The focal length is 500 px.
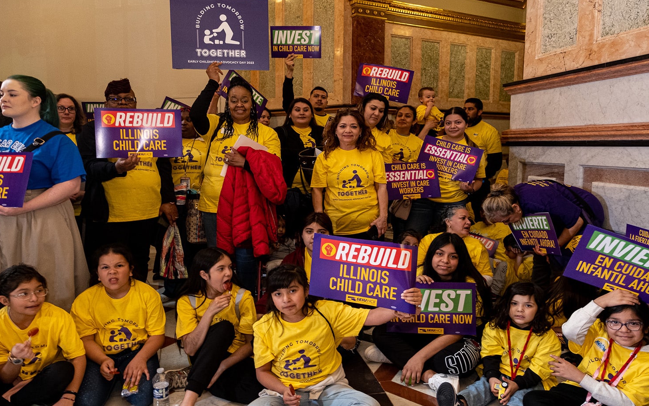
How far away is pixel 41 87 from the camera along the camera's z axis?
2.89 m

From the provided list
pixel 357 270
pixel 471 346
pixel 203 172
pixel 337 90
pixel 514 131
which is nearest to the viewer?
pixel 357 270

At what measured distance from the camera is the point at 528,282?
3.00 meters

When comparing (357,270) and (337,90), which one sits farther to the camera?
(337,90)

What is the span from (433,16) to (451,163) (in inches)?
168

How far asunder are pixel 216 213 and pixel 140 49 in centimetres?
635

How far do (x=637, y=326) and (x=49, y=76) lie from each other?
31.8 ft

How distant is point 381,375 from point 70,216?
2.13 m

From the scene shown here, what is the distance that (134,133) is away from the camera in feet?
10.8

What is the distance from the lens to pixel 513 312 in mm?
2839

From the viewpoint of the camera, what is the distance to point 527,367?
2791 mm

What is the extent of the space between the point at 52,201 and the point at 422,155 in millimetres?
2874

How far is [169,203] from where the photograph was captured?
13.1 ft

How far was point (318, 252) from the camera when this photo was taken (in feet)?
8.50

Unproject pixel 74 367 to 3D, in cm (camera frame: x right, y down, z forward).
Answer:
(-133, 87, 265)

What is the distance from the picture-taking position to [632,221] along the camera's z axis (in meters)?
3.54

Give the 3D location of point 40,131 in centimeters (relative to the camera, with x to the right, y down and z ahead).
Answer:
(-162, -41, 285)

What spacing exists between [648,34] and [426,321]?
2.46 metres

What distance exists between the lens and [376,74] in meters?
5.08

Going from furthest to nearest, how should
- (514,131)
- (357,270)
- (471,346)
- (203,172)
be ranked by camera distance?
(514,131) > (203,172) > (471,346) > (357,270)

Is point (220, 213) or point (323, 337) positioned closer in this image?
point (323, 337)

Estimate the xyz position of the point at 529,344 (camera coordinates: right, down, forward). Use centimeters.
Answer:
(115, 79, 281)

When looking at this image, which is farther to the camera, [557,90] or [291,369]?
[557,90]
